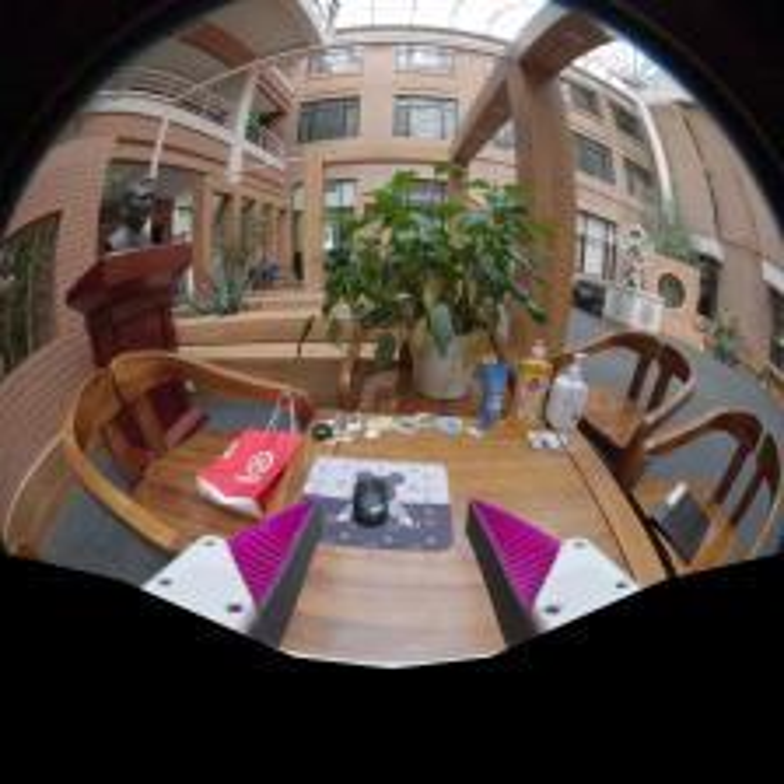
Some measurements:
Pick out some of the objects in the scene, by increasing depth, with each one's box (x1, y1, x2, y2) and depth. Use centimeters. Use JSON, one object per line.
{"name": "black computer mouse", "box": [354, 476, 388, 528], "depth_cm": 46.3}
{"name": "gray mouse pad", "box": [301, 458, 455, 550], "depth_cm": 47.3}
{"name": "orange bottle", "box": [508, 340, 553, 430], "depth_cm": 63.7}
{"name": "black computer mouse", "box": [312, 424, 332, 441], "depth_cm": 65.0}
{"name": "white pump bottle", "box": [546, 354, 588, 430], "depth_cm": 65.3}
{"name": "blue tube", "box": [480, 364, 511, 430], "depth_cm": 65.9}
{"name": "red paper bag", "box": [196, 430, 301, 518], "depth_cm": 73.7}
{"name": "wooden chair", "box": [553, 329, 696, 476], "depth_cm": 104.2}
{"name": "wooden chair", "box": [340, 326, 511, 416], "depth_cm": 118.8}

